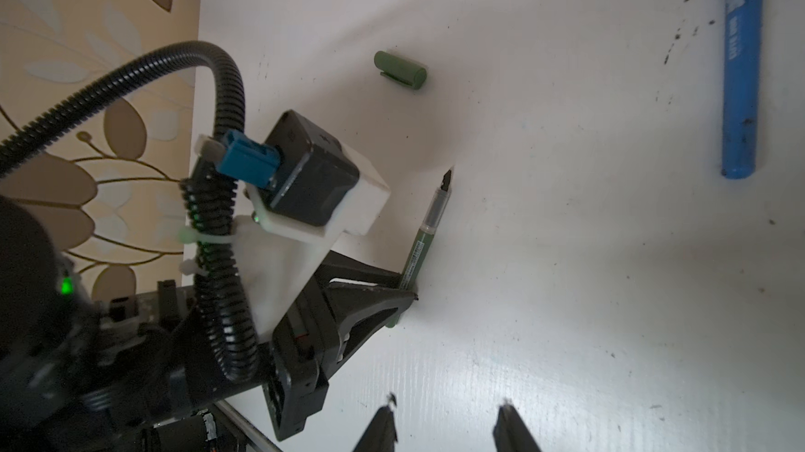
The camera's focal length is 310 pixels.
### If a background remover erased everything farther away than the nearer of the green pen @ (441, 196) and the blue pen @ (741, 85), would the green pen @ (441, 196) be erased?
yes

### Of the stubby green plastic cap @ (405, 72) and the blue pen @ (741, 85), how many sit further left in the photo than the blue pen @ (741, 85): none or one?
one

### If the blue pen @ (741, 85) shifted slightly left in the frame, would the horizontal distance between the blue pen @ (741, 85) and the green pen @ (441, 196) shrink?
yes

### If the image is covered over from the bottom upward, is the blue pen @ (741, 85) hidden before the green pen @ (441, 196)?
no

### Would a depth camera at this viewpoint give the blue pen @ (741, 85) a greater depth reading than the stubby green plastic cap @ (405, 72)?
no

